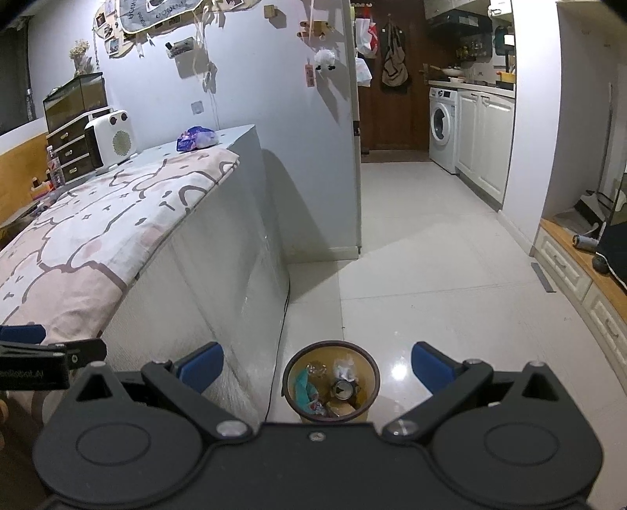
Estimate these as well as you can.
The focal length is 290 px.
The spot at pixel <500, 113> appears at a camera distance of 146.9cm.
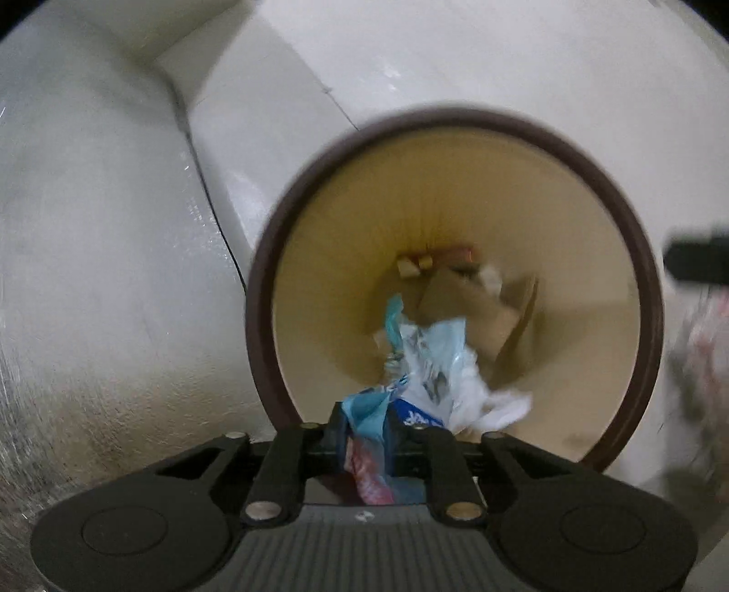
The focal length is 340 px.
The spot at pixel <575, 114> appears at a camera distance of 38.4cm.
